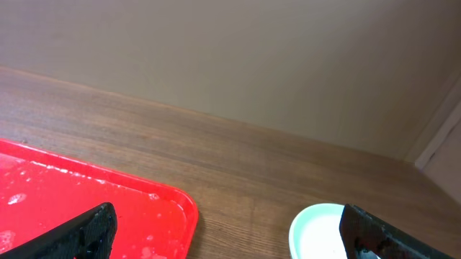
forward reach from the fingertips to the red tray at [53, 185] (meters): 0.17
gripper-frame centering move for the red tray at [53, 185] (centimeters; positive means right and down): -23, 13
